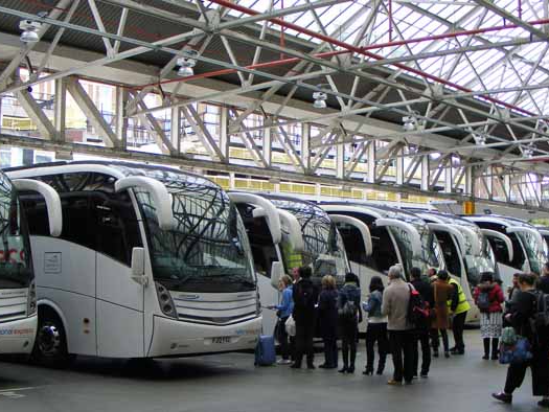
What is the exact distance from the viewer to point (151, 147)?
2688cm

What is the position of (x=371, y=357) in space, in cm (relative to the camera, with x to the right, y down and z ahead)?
(132, 205, 1245)

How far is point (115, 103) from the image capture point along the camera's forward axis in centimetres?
2302

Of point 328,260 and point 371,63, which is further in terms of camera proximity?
point 371,63

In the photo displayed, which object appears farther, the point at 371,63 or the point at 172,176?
the point at 371,63

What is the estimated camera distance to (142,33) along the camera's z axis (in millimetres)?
19593

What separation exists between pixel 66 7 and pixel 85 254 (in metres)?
7.12

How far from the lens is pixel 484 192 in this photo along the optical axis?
4792cm

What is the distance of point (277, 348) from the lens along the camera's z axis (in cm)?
1549

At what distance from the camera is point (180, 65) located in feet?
56.5

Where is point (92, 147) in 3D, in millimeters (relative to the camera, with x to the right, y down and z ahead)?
(-4238, -1352, 21310)

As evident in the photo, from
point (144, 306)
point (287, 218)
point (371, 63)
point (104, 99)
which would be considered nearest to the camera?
point (144, 306)

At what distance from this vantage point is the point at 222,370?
504 inches

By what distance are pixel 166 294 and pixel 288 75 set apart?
1289 cm

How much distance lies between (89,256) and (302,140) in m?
17.6

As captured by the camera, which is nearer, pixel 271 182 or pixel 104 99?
pixel 104 99

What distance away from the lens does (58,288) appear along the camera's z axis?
12255 millimetres

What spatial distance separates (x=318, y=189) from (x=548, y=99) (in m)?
9.51

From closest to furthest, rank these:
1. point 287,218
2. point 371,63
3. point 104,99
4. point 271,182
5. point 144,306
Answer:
point 144,306
point 287,218
point 371,63
point 104,99
point 271,182

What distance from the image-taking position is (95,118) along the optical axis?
2189cm

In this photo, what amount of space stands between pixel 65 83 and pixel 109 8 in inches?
147

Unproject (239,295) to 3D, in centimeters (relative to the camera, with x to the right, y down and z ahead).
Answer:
(-46, 119, 1220)

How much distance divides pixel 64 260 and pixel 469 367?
597cm
